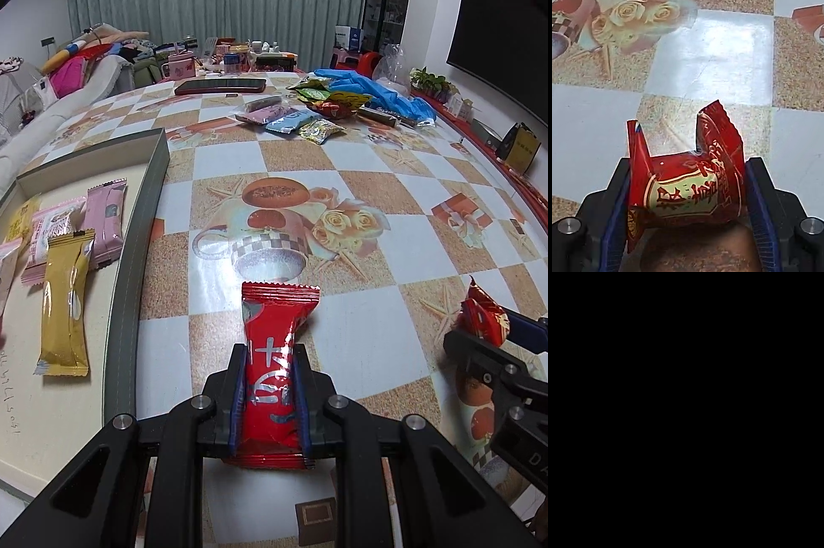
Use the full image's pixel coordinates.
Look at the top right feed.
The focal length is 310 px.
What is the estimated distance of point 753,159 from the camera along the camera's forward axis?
112 mm

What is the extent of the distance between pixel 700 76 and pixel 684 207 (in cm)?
8.2

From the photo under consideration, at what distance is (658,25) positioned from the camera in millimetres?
178

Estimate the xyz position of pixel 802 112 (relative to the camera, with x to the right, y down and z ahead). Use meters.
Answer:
(0.057, -0.011, 0.148)

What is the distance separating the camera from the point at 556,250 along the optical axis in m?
0.069

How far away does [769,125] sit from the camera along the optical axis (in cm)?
14.6

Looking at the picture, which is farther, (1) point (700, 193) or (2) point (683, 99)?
(2) point (683, 99)

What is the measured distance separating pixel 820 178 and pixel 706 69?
0.080 meters

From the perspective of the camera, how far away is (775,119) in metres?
0.148

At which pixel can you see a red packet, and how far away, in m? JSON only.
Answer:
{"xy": [688, 180], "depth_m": 0.098}

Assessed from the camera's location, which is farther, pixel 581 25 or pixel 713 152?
pixel 581 25

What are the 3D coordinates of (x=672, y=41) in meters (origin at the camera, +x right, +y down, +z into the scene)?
(-0.009, -0.053, 0.172)

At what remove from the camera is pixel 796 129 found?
0.145 m

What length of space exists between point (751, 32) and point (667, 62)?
0.167 ft

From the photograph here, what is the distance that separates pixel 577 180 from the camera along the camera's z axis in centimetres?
14.2

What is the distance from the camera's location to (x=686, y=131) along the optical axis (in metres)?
0.148

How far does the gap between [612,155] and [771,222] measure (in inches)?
3.47
